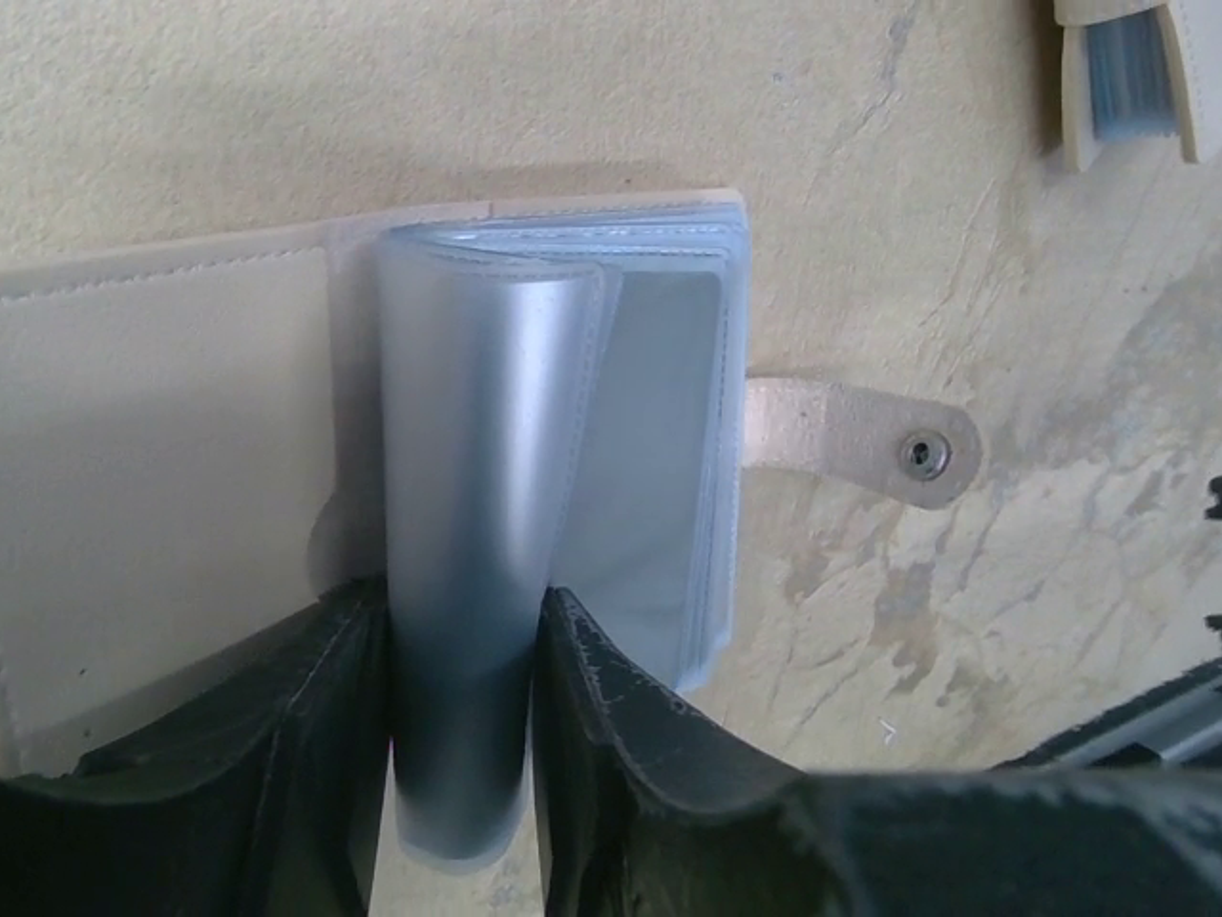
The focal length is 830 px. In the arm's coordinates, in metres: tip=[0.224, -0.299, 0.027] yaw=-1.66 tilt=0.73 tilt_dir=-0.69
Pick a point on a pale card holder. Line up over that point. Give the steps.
Pale card holder: at (1169, 62)
Spot straight below the gripper: (462, 598)
Gap right in the picture: about 0.164 m
Gap up in the picture: about 0.102 m
Picture right, in the arm's axes = (cos(yaw), sin(yaw)) = (cos(-1.66), sin(-1.66)) = (-0.089, -0.996)
Picture up, in the arm's axes = (-sin(yaw), cos(yaw)) = (0.996, -0.089)
Move = gap right * picture right + gap up * picture up = 0.164 * (-0.089, -0.996) + 0.102 * (0.996, -0.089) = (0.087, -0.172) m
New position = tip + move = (0.224, -0.299) + (0.087, -0.172) = (0.311, -0.471) m
Distance to move = sqrt(0.087^2 + (-0.172)^2) = 0.193 m
Lined up already (within 0.02 m)? 0.193 >= 0.02, so no
